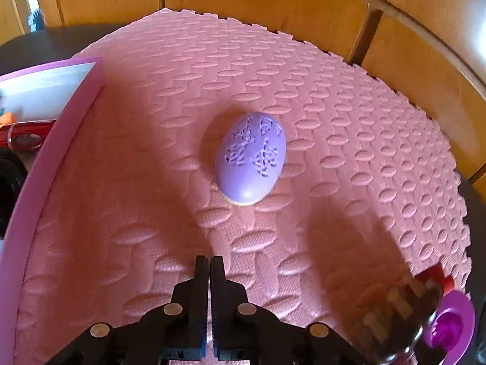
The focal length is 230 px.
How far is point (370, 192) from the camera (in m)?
0.16
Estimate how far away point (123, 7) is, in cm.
36.7
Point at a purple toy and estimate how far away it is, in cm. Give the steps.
Pixel: (250, 160)
Edges: (220, 146), (280, 171)
Size in the image = sqrt((280 - 220)^2 + (171 - 146)^2) = 65 px
Real size: about 3.9 cm
Distance = focal length * real size / size in the image = 230 * 3.9 / 65 = 13.8 cm
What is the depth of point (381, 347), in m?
0.10
